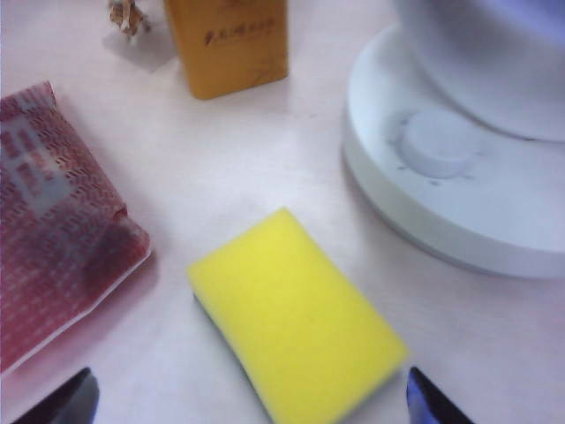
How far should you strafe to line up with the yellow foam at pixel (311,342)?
1.9 cm right

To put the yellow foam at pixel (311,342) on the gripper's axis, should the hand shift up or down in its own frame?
down

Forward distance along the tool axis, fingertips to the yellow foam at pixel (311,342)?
around 7.0 cm

